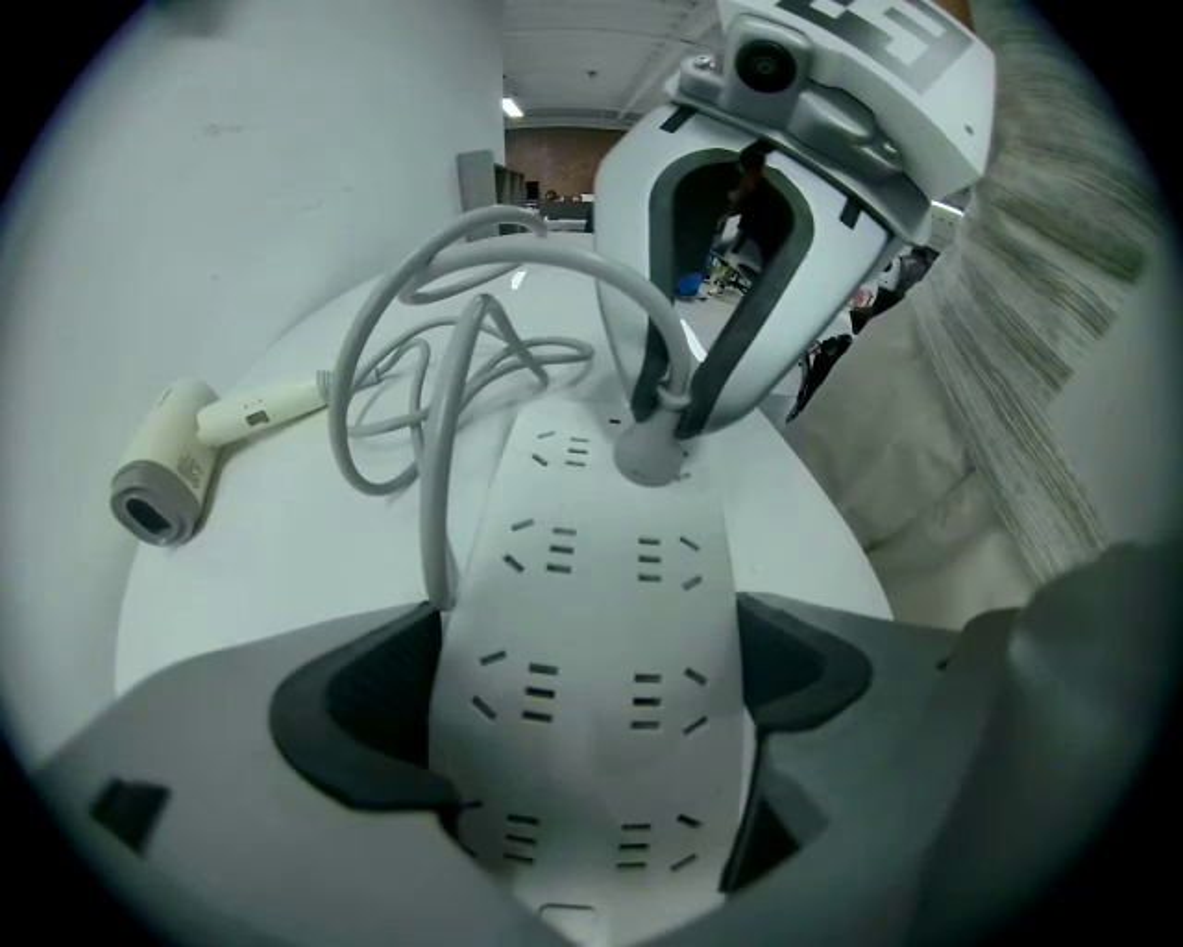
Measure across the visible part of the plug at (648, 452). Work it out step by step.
Real size ≈ 2.9 cm
Edge pixels: (614, 461), (684, 443)
Size in pixels = √((684 − 614)² + (461 − 443)²) = 72 px
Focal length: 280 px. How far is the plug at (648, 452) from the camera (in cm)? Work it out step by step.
Distance = focal length × real size / size in pixels = 280 × 2.9 / 72 = 11.3 cm
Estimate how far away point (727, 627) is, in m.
0.087
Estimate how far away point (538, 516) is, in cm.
10.2
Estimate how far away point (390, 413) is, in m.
0.164
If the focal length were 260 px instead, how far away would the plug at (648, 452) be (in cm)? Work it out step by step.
Distance = focal length × real size / size in pixels = 260 × 2.9 / 72 = 10.5 cm
